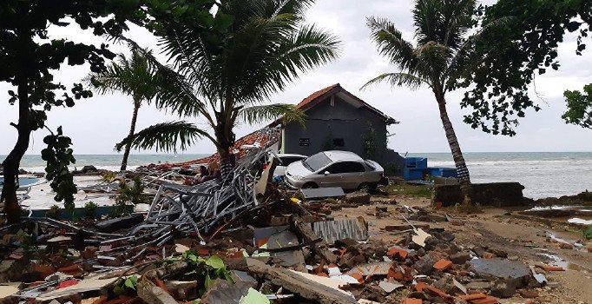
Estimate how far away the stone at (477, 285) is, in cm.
541.4
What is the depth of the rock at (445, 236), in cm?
776.6
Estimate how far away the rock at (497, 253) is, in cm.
689.8
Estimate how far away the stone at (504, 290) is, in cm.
518.0
